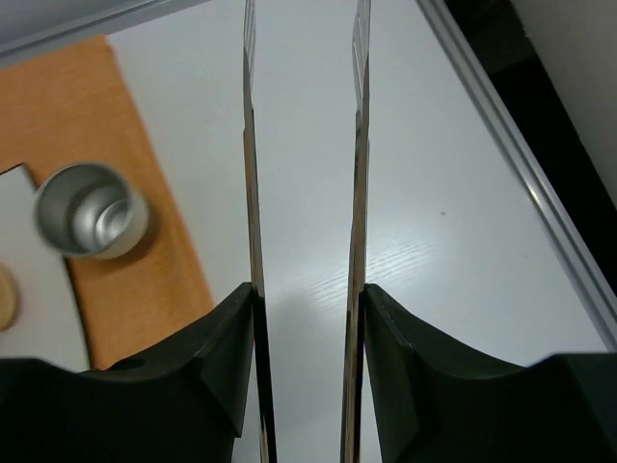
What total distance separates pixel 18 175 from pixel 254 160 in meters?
0.227

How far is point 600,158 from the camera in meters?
0.459

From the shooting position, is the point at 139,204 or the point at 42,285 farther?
the point at 42,285

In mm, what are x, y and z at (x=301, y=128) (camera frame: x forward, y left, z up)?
(408, 15, 115)

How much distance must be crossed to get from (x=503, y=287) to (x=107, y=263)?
15.62 inches

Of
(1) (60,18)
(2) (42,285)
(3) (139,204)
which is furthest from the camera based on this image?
(1) (60,18)

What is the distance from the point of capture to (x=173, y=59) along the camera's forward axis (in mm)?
414

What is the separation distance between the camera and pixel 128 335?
0.352m

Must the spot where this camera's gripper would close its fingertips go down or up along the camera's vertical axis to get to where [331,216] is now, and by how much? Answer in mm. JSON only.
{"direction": "up", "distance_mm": 42}

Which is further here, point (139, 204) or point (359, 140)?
point (359, 140)

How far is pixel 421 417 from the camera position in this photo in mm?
70

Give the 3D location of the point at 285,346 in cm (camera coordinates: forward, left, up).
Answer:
(36.6, 2.9, -10.7)

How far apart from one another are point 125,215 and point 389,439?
0.336 metres

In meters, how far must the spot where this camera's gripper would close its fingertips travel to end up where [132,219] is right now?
0.213

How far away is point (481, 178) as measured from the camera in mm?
407

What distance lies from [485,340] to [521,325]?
4.1cm

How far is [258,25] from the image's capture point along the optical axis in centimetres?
42.7

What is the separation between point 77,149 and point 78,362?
0.689 feet

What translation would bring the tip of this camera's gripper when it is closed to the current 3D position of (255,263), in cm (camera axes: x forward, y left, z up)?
(22.8, 5.6, -0.6)

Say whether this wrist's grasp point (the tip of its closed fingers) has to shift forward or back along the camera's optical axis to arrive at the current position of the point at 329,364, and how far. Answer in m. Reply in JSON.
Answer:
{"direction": "forward", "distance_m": 0.216}

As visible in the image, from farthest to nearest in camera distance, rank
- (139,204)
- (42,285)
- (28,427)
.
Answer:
(42,285)
(139,204)
(28,427)

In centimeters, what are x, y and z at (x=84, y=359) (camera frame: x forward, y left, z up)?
(33.1, 20.4, -10.9)

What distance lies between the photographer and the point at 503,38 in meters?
0.590

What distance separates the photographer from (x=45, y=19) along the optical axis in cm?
41.3

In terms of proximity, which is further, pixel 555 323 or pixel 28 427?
pixel 555 323

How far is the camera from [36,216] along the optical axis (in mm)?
294

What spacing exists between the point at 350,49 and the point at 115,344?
39.3 centimetres
